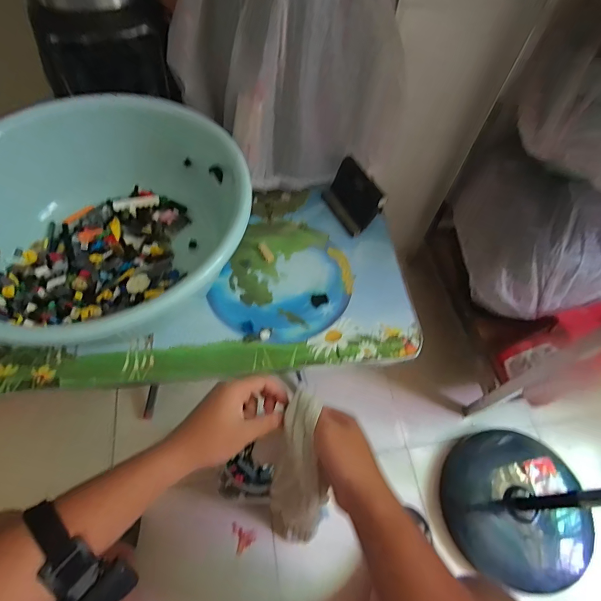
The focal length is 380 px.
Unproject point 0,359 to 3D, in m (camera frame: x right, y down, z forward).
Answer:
(-0.367, 0.073, 0.466)

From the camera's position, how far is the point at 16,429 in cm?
91.0

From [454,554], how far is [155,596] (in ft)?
2.045

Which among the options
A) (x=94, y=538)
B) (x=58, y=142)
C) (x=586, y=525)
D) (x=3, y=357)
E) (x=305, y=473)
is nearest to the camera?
(x=94, y=538)

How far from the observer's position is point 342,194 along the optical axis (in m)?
0.605

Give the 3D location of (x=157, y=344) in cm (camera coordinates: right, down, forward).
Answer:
(-18.2, 5.6, 48.5)

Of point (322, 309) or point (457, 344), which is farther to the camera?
point (457, 344)

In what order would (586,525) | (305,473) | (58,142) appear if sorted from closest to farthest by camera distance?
(305,473)
(58,142)
(586,525)

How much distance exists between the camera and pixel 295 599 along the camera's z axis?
0.755 metres

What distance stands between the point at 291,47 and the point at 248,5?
0.210 ft

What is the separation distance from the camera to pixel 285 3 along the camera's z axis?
435mm

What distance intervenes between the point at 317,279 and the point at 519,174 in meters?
0.520

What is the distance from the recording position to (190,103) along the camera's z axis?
55.5 centimetres

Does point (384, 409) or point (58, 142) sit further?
point (384, 409)

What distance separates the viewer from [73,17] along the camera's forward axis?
0.502m

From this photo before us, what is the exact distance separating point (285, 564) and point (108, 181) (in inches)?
31.29

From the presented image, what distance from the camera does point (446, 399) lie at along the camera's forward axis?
3.210ft

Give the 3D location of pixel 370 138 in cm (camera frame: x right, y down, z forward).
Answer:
(11.5, -26.6, 62.5)

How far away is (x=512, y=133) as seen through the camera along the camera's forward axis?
0.766 m

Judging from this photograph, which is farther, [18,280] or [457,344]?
[457,344]

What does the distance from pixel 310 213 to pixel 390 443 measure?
2.086 feet

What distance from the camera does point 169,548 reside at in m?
0.791

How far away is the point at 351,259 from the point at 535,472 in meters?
0.743
